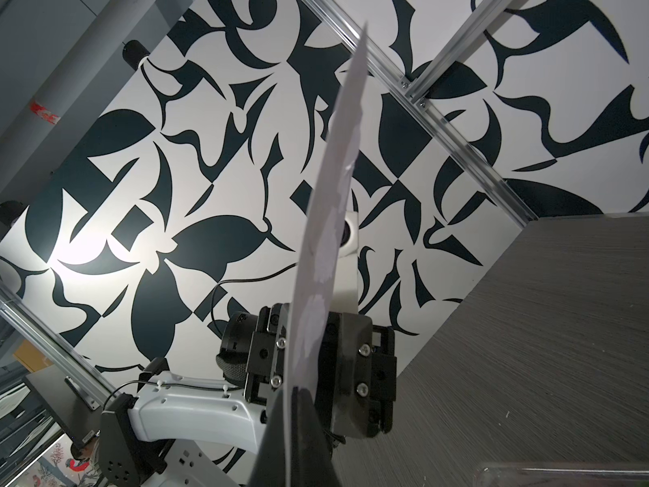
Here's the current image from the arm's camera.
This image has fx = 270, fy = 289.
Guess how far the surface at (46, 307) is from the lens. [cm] It's 59.9 centimetres away.
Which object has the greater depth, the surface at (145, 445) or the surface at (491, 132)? The surface at (491, 132), I'd say.
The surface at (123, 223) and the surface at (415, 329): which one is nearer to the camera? The surface at (123, 223).
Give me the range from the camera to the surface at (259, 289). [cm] About 67.6 centimetres.
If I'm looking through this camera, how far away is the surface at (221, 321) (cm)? About 66.4 centimetres from the camera.
